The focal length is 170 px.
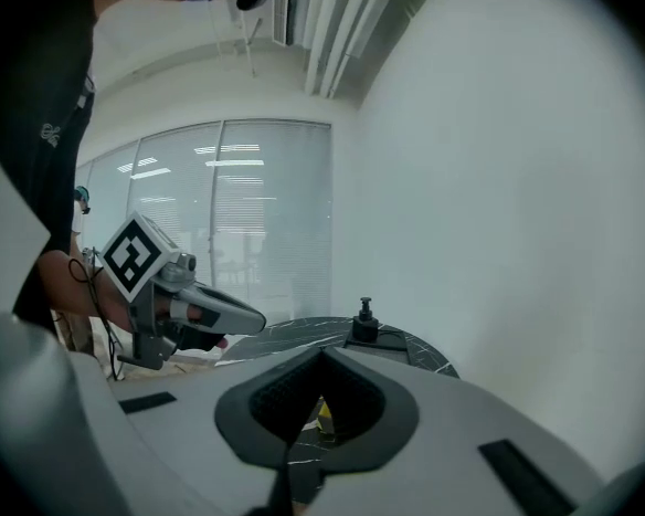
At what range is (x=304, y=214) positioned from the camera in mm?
1504

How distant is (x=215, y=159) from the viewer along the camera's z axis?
4.379ft

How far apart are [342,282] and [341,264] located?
166 millimetres

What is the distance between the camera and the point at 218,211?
1369mm

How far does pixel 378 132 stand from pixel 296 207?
95.2 cm

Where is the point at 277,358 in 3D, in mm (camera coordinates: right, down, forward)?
(-26, 57, 85)

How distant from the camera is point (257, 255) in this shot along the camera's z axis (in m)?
1.447

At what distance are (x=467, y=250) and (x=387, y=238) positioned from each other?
0.568m

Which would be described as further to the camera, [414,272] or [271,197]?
[271,197]

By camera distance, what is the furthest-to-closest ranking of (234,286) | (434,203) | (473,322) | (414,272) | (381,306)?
1. (234,286)
2. (381,306)
3. (414,272)
4. (434,203)
5. (473,322)

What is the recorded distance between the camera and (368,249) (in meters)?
1.286

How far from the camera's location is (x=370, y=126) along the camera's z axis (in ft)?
4.144

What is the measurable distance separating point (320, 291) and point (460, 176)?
134.7 centimetres

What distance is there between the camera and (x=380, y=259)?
43.43 inches

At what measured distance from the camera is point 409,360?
0.406 metres

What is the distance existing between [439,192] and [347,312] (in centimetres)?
122.6

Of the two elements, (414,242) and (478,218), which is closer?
(478,218)

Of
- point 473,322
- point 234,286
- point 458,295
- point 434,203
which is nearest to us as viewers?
point 473,322

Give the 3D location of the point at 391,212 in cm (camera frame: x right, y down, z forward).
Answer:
(43.6, -29.0, 99.3)

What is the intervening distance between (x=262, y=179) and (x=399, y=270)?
1382 mm

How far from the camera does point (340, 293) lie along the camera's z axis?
1531 mm

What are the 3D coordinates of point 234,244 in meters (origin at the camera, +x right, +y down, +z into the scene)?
(-0.793, -0.124, 1.408)
